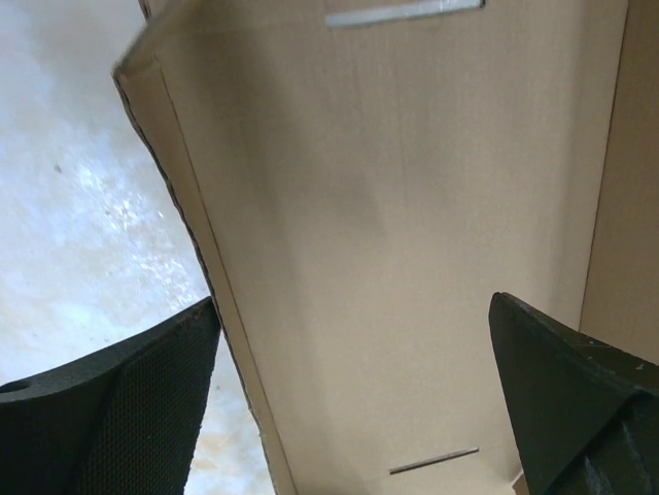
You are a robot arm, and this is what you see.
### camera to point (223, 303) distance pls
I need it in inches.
I'd estimate 7.5 in.

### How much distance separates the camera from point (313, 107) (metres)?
0.162 m, roughly.

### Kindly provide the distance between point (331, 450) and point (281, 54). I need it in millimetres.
That's roughly 214 mm.

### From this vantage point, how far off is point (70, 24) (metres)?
Close to 0.151 m.

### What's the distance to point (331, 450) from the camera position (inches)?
Point (331, 450) sits about 10.2 in away.

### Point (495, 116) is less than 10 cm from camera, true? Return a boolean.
false

